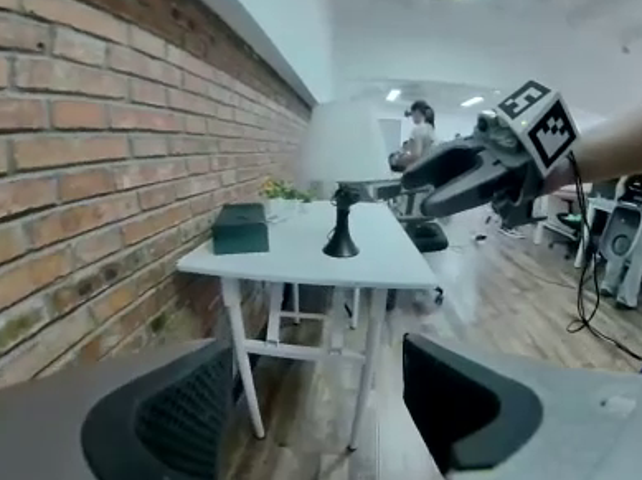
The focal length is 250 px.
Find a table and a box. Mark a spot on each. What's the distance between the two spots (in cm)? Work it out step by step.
Table: at (306, 266), depth ≈ 57.1 cm
Box: at (240, 231), depth ≈ 61.1 cm
Gap in the image plane ≈ 18.6 cm
Depth gap = 61.1 - 57.1 = 4.0 cm
Straight-line distance = sqrt(gap in the image plane^2 + depth gap^2) = sqrt(18.6^2 + 4.0^2) = 19.0 cm
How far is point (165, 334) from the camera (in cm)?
54.4
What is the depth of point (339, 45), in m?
3.199
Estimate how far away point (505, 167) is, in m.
0.220
